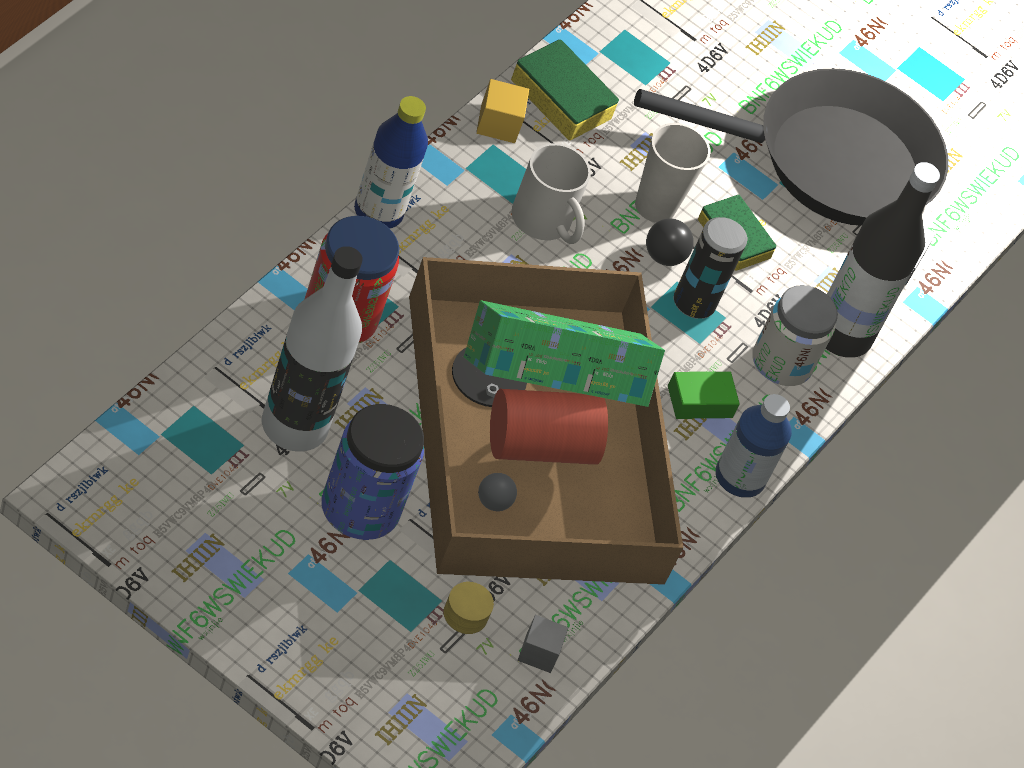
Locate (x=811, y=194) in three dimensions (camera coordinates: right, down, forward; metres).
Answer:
(0.368, -0.233, 4.054)

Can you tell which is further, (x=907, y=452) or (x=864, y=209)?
(x=907, y=452)

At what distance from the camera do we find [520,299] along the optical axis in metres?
3.83

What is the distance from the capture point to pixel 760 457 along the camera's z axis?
3693 mm

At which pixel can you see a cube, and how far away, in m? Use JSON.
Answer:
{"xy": [543, 643], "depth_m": 3.526}

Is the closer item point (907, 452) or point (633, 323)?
point (633, 323)

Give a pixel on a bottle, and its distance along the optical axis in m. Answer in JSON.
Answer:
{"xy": [315, 360], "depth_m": 3.514}

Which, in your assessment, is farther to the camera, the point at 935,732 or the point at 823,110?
the point at 935,732

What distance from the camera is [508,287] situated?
149.98 inches

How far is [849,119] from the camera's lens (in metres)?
4.15

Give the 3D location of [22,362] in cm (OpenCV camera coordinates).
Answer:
(-66.7, -2.9, 449.3)

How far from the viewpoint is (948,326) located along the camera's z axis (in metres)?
4.93

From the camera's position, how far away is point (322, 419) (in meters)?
3.61

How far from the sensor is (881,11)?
4281mm

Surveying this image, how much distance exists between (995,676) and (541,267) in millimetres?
1145

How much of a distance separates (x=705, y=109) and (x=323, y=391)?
0.72 meters

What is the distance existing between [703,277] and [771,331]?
0.333ft

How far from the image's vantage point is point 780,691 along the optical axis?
14.666 ft

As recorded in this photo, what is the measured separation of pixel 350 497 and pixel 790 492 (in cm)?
127.4
